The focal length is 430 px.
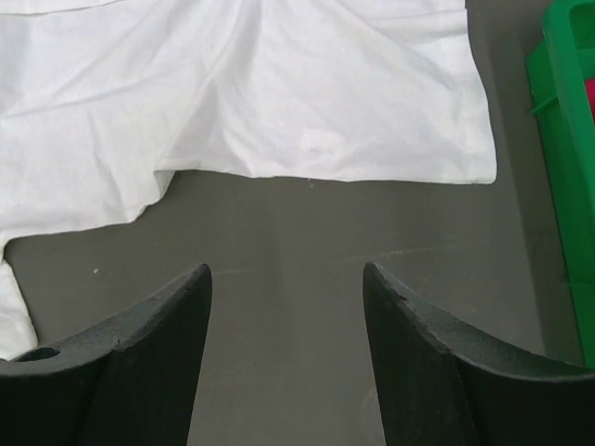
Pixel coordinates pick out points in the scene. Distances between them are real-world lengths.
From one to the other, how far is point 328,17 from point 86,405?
328 millimetres

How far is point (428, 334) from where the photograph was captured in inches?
3.42

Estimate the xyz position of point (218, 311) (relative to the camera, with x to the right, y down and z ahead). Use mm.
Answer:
(-56, 63, 308)

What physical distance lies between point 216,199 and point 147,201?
49mm

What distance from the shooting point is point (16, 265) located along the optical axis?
31.4 centimetres

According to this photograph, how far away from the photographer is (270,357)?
0.998 feet

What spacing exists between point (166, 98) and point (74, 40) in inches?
3.51

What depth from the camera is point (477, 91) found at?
12.47 inches

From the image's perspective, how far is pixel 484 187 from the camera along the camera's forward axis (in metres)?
0.31

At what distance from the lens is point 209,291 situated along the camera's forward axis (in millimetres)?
145

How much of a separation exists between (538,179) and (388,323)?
0.26 metres

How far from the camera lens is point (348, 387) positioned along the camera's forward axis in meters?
0.30

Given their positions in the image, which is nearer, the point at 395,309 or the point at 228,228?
the point at 395,309

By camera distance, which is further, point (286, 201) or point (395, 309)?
point (286, 201)

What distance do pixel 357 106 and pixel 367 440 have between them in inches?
9.39

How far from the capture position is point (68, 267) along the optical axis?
0.31m

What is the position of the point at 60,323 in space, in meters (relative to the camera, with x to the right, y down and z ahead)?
(-0.172, 0.073, 0.309)

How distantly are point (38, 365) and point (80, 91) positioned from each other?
0.31 meters

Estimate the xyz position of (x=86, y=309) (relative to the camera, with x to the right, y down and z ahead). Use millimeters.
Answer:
(-153, 63, 310)

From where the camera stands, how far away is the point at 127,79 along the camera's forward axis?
32.2cm

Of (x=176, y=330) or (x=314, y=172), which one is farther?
(x=314, y=172)
